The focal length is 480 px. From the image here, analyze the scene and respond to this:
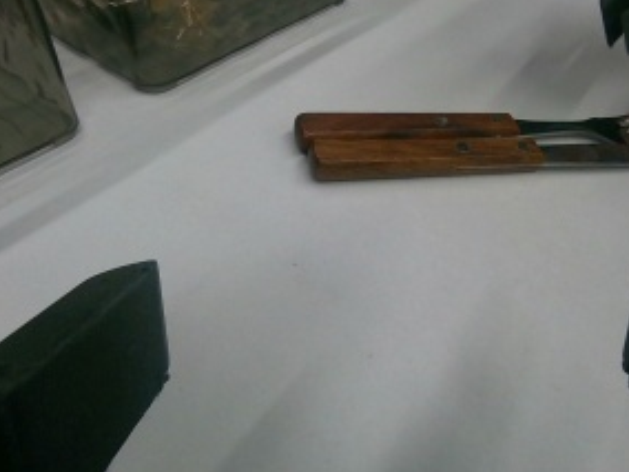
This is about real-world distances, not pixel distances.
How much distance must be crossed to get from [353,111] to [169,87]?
0.083 m

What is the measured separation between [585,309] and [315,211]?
0.334 ft

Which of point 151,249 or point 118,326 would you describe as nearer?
point 118,326

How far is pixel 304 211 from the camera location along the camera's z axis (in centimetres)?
17.9

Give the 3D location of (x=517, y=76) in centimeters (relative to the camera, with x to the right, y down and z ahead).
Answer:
(11.1, -8.8, 25.7)

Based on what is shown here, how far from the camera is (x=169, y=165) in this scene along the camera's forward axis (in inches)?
7.44

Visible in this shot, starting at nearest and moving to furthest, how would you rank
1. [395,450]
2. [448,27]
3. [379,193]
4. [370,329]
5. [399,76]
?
[395,450] → [370,329] → [379,193] → [399,76] → [448,27]

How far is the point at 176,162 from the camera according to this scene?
0.190 m

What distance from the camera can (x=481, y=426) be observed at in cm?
13.1

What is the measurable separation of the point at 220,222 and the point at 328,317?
2.08 inches

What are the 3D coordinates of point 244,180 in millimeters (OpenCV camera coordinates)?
(-26, -21, 187)

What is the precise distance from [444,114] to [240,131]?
0.289 ft

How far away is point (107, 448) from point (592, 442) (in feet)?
0.416

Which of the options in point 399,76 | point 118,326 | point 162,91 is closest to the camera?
point 118,326

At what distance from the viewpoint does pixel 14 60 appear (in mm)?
160

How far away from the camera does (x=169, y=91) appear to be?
21.9 cm

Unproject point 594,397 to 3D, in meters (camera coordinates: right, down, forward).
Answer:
(0.085, 0.049, 0.138)

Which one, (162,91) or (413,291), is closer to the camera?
(413,291)

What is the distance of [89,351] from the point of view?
67 millimetres

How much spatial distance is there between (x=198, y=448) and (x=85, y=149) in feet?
0.409

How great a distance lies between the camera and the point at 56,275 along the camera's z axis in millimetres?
153

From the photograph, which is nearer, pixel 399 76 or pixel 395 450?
pixel 395 450

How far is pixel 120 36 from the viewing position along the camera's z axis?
200 millimetres
